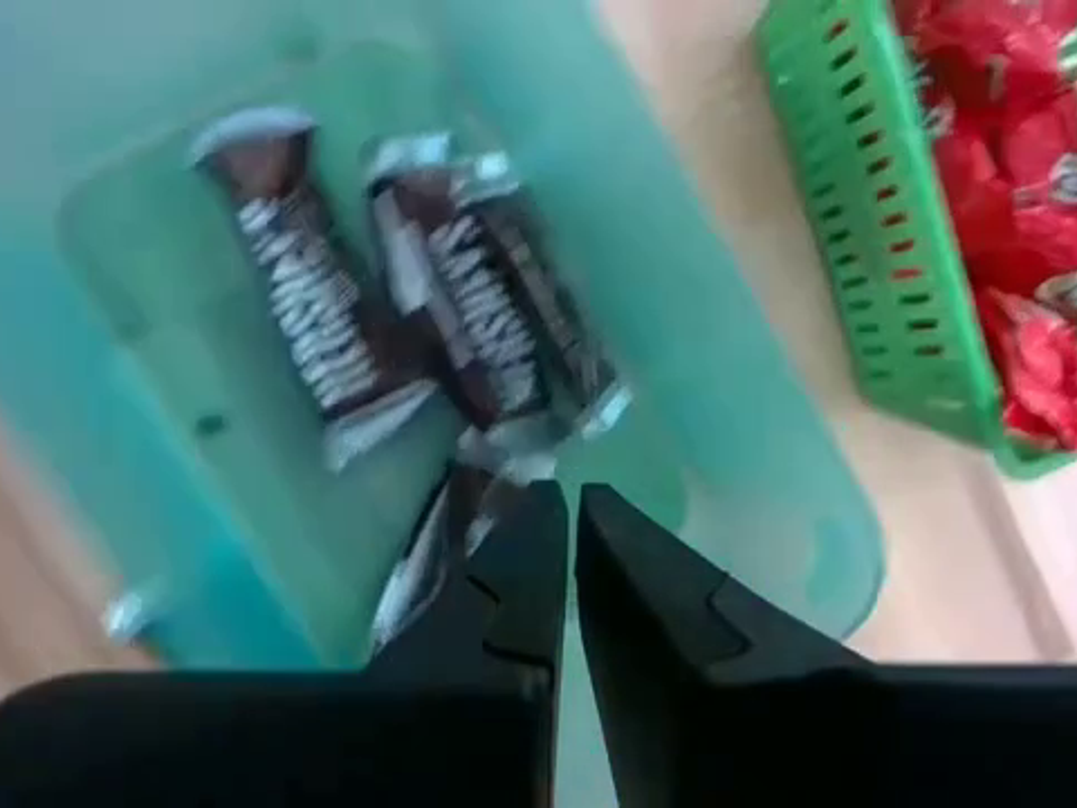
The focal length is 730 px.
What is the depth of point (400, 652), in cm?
6.1
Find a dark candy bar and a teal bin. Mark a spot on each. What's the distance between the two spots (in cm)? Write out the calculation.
Dark candy bar: at (351, 346), depth: about 17.8 cm
Teal bin: at (7, 115), depth: about 17.5 cm
Difference in the image plane: about 10.0 cm
Depth difference = 17.8 - 17.5 = 0.3 cm
Total distance = sqrt(difference in the image plane^2 + depth difference^2) = sqrt(10.0^2 + 0.3^2) = 10.0 cm
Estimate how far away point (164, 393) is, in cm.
18.2
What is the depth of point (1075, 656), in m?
0.24
